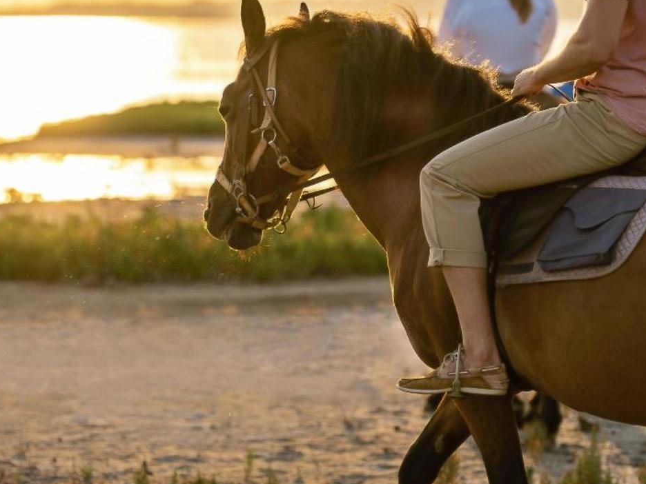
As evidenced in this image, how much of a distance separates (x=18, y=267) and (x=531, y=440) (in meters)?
7.25

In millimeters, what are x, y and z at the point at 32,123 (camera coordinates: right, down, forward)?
(-8930, -3645, 47657)

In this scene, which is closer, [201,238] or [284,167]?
[284,167]

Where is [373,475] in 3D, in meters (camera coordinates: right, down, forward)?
(0.26, 1.24, 8.43)

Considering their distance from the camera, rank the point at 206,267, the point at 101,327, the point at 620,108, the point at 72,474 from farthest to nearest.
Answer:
the point at 206,267
the point at 101,327
the point at 72,474
the point at 620,108

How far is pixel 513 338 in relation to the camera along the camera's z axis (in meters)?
5.43

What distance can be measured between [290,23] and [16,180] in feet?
72.0

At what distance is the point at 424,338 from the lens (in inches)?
225

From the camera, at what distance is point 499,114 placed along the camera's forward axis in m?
5.80

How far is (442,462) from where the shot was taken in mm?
6197

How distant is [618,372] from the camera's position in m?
5.13

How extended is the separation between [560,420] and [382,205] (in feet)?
12.7

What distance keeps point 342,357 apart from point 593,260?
6688mm

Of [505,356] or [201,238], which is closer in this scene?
[505,356]

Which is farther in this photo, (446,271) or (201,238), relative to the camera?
(201,238)

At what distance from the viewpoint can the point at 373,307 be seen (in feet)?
46.0

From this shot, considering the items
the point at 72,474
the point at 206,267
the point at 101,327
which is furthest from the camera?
the point at 206,267

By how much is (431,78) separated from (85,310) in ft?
26.9

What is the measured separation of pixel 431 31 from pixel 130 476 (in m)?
3.42

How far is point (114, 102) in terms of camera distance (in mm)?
62902

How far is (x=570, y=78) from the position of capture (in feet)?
16.9

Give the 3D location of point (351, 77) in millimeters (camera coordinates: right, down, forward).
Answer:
(107, -612, 5818)

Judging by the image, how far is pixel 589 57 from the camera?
5063 millimetres
